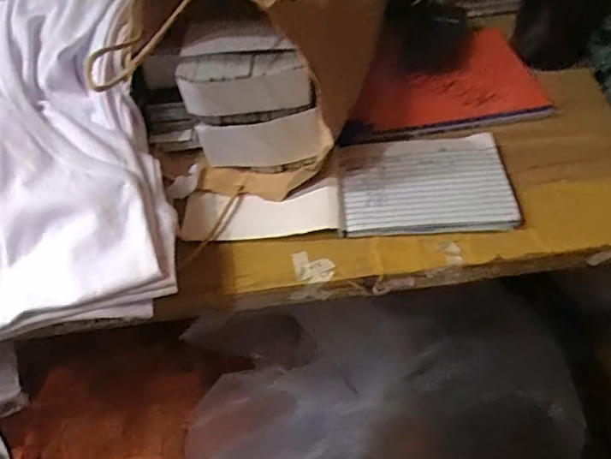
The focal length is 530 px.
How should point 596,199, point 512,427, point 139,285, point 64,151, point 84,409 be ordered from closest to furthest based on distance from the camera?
point 139,285
point 64,151
point 596,199
point 512,427
point 84,409

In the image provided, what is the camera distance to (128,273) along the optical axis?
0.36 meters

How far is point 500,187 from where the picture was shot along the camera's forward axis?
455mm

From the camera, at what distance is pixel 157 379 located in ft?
4.09

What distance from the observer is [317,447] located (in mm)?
802

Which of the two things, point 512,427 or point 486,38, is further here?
point 512,427

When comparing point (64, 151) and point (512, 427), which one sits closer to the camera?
point (64, 151)

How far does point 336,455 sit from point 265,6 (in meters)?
0.64

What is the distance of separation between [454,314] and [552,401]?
213mm

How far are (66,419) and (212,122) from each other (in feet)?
3.48

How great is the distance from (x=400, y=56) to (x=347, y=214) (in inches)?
8.99

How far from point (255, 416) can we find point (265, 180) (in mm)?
581

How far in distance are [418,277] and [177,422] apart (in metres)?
0.95

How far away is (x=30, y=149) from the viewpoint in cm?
40.4

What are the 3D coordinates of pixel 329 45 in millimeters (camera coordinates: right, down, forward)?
(22, -163, 469)

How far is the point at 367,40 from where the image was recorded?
53.1 cm

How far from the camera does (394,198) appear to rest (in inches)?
17.95

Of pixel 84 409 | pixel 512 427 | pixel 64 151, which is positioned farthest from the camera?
pixel 84 409

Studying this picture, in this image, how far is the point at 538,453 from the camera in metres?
0.83

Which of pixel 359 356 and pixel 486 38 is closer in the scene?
pixel 486 38

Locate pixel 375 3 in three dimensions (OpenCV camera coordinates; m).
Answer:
(0.072, -0.232, 0.544)

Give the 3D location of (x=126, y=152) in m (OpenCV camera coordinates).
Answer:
(-0.141, -0.060, 0.415)

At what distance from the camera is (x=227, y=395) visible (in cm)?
94.5
